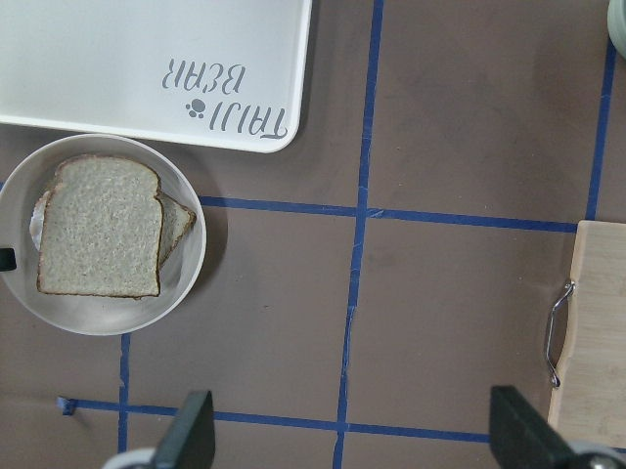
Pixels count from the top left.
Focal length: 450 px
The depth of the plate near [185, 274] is 47.8 centimeters.
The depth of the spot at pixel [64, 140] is 45.1 centimeters.
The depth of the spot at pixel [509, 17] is 45.2 centimeters.
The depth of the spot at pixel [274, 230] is 48.3 centimeters.
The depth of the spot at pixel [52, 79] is 47.3 centimeters.
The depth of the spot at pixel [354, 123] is 46.8 centimeters.
